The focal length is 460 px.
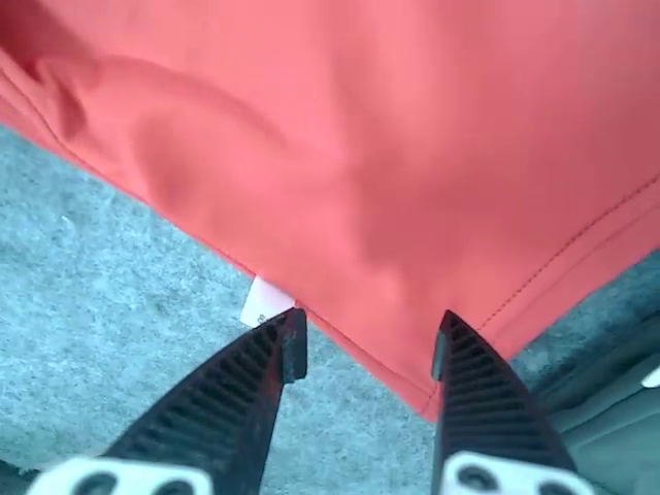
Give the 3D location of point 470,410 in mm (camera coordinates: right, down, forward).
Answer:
(25, 32, 91)

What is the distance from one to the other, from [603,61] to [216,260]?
134 mm

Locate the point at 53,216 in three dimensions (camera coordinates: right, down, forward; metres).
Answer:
(-0.098, -0.011, 0.160)

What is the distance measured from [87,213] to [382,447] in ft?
0.51

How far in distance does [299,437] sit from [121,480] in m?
0.15

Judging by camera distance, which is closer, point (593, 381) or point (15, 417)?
point (593, 381)

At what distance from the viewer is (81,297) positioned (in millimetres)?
177

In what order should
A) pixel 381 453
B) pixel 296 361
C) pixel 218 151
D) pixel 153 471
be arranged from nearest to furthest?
pixel 153 471 < pixel 296 361 < pixel 218 151 < pixel 381 453

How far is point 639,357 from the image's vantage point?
14.7cm

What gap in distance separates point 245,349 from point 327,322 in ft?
0.21

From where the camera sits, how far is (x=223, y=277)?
6.66 inches

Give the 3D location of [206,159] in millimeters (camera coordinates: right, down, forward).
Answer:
(-41, -28, 145)

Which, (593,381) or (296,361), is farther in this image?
(593,381)

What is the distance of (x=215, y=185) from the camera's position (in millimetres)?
148

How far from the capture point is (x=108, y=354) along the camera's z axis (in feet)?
0.63

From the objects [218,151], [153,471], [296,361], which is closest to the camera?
[153,471]

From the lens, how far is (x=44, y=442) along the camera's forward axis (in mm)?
223

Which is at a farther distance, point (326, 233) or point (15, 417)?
point (15, 417)

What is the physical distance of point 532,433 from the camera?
8.5 cm

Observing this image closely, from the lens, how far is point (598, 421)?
0.16 m

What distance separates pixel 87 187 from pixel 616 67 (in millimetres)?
164

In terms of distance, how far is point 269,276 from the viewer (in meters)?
0.16

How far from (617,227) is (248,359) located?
12.3 centimetres
